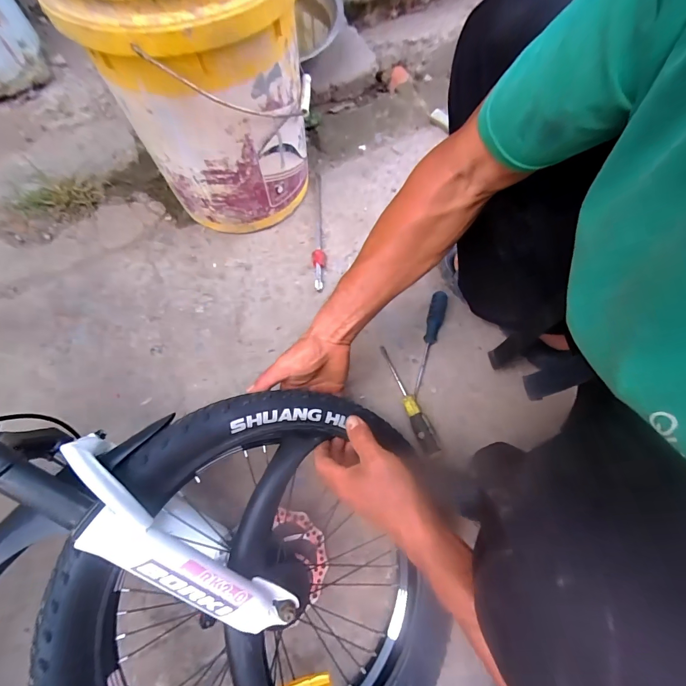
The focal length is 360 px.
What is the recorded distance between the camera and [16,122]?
77.1 centimetres

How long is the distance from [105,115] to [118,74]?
489mm

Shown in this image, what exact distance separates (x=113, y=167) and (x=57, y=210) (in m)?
0.146

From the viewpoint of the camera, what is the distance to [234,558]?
0.373 meters

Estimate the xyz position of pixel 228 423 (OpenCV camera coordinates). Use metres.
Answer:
(-0.128, 0.090, 0.399)

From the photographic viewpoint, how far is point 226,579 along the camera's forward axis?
0.346 metres

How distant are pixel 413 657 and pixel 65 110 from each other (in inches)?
48.22

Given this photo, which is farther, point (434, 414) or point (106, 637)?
point (434, 414)

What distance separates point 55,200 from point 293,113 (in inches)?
19.74

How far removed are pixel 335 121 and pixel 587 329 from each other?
78.0 cm

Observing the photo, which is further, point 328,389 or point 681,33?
point 328,389

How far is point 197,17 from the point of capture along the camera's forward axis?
0.374 metres

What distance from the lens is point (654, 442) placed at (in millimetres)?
229

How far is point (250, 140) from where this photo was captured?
1.734ft

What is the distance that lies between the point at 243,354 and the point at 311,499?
0.862 feet

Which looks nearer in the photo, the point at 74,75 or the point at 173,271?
the point at 173,271

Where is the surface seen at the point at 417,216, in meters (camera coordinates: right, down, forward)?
(0.075, -0.127, 0.360)

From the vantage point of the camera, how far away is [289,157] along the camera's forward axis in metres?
0.607

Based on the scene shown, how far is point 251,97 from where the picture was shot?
1.577 ft

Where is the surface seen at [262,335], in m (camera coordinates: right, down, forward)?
(-0.143, -0.013, 0.634)

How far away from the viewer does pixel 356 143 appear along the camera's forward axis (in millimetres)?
792

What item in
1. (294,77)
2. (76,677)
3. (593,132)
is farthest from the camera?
(294,77)

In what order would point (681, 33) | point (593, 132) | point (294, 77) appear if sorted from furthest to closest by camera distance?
point (294, 77), point (593, 132), point (681, 33)
